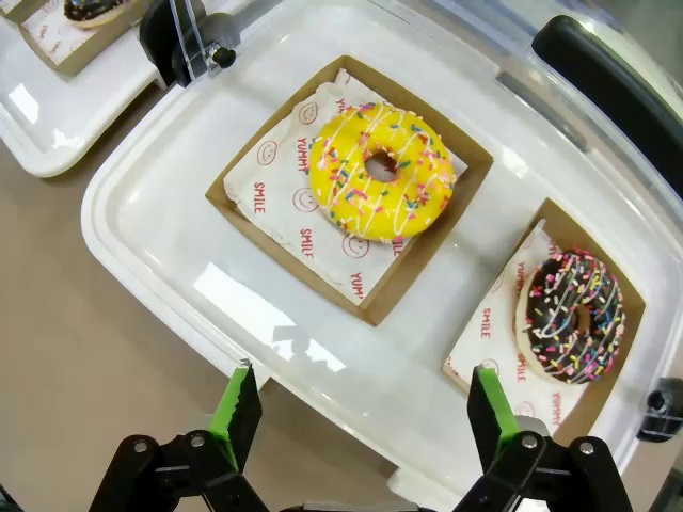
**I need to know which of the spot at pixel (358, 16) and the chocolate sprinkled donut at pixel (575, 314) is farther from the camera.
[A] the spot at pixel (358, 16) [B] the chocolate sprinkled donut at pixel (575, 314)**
A

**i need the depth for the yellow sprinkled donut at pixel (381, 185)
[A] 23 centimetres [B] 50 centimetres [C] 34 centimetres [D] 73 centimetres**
A

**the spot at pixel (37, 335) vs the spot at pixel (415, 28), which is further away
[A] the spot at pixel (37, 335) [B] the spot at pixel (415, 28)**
B

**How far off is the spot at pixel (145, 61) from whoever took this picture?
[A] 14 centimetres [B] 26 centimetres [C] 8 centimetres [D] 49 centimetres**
B

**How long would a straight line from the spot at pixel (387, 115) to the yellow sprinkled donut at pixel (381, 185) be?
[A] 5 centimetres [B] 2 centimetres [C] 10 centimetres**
A

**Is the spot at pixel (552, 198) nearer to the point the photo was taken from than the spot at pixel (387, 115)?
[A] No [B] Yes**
A

